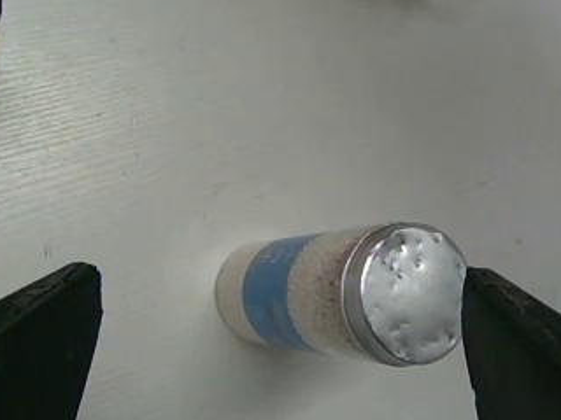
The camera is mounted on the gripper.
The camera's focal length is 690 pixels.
In this image, the depth of the point at (405, 275) is roughly 10.7 inches.
The actual distance between the point at (540, 345) and the point at (307, 328) is close to 8.3 inches.
The point at (307, 328) lies at roughly 12.0 inches from the camera.
